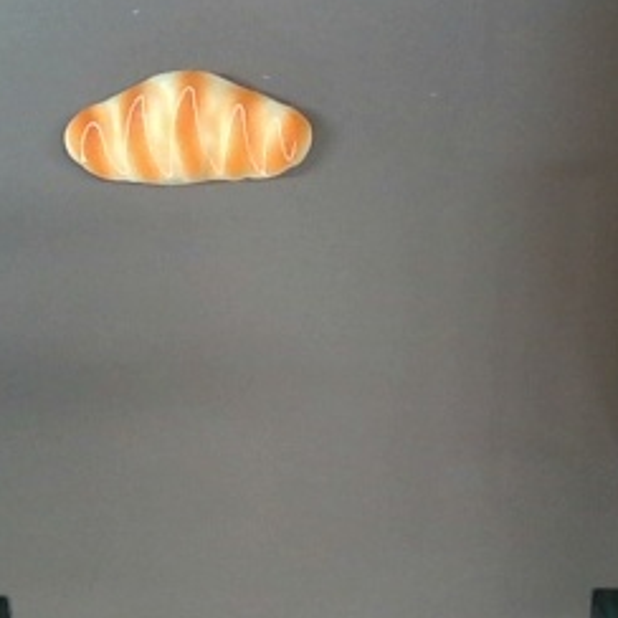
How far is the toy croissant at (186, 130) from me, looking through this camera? About 537 mm from the camera.
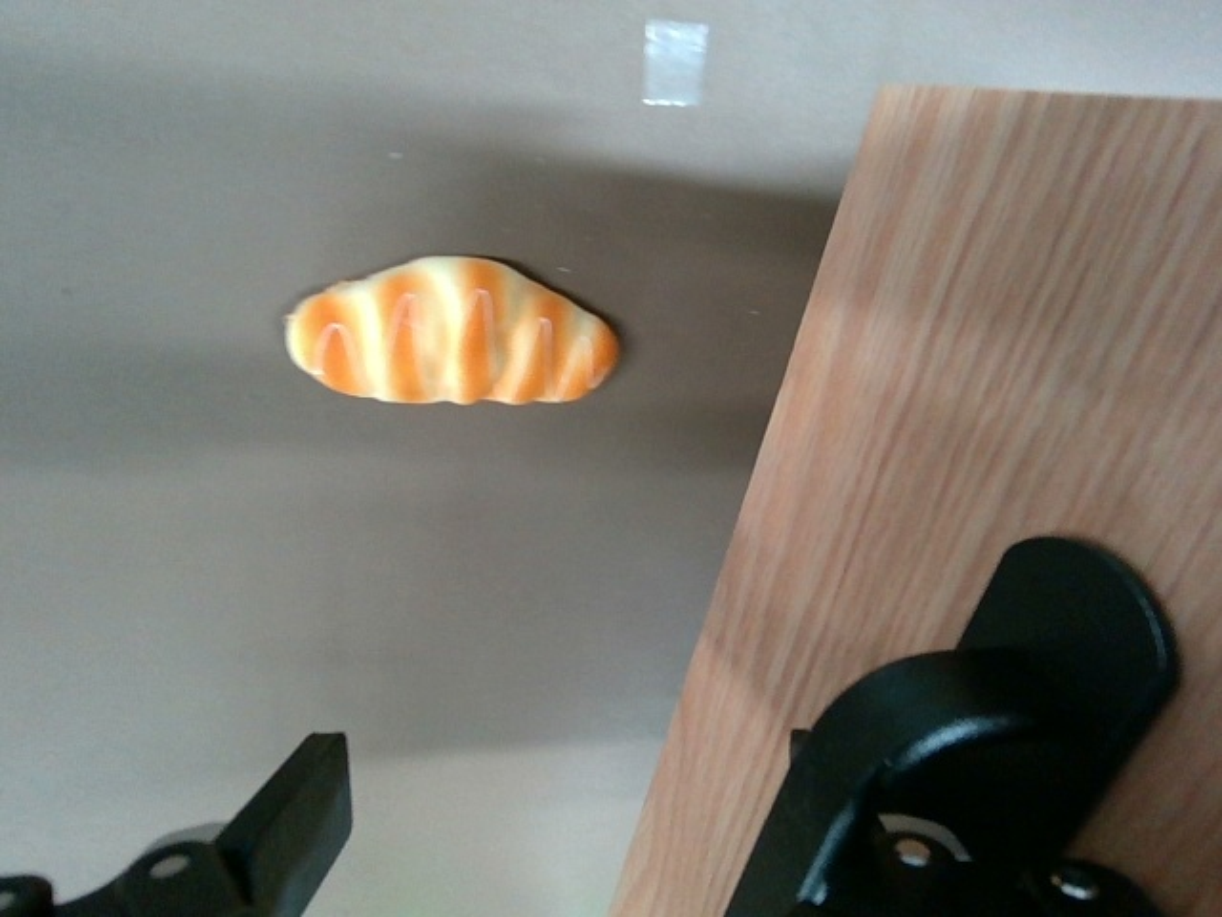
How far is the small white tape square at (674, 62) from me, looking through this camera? About 302 mm from the camera.
